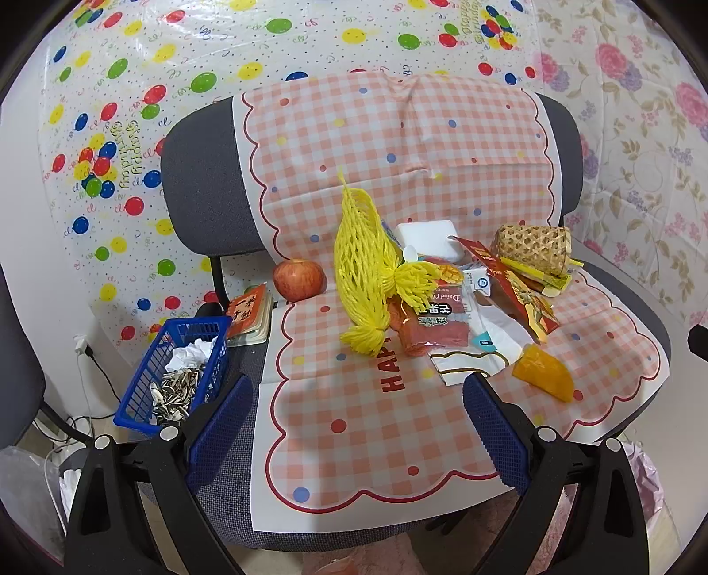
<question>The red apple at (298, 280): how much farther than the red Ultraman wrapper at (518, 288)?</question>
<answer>about 3.1 inches</answer>
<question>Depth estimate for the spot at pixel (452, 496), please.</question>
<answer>about 6.7 inches</answer>
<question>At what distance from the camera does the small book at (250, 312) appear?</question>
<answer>about 14.4 inches</answer>
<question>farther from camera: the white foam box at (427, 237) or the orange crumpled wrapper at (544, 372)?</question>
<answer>the white foam box</answer>
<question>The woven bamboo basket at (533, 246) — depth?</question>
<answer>about 15.2 inches</answer>
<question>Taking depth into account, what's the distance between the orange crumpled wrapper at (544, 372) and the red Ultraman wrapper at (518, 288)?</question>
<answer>about 5.3 inches</answer>
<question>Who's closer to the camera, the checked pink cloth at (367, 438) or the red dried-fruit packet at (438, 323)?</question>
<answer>the checked pink cloth</answer>
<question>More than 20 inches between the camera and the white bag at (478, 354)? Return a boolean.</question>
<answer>false</answer>
